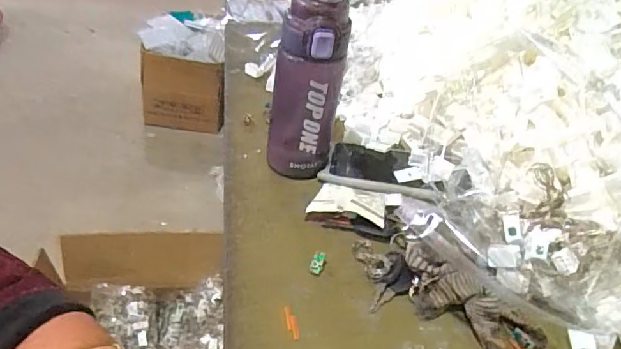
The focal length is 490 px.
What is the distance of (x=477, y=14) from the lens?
0.649 metres

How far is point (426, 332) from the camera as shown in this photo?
0.434 metres

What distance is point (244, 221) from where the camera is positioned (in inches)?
19.72

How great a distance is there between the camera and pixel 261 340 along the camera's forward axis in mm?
401

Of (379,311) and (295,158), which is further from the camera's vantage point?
(295,158)

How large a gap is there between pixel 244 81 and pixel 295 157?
0.760 ft

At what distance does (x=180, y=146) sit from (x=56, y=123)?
18.41 inches

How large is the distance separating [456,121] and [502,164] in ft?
0.251

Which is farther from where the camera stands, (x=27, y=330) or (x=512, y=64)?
(x=512, y=64)

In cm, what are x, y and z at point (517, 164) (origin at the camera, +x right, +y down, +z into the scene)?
(23.7, -1.3, 56.3)

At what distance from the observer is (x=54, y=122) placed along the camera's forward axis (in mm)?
1737

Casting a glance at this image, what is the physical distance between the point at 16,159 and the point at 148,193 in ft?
1.884

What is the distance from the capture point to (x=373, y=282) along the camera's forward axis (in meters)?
0.457

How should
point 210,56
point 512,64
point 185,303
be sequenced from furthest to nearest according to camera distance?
point 210,56
point 185,303
point 512,64

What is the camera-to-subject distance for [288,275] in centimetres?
45.4

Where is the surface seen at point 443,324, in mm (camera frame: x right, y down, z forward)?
(117, 131, 441)

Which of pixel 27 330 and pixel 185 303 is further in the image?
pixel 185 303

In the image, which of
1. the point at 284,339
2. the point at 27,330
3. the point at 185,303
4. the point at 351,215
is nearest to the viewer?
the point at 27,330

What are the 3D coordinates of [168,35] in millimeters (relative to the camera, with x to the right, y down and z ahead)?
(-511, -500, 1704)

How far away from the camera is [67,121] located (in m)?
1.729

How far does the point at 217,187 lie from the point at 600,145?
1230 millimetres

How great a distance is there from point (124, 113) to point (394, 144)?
1.339m

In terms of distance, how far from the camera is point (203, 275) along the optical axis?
1.055m
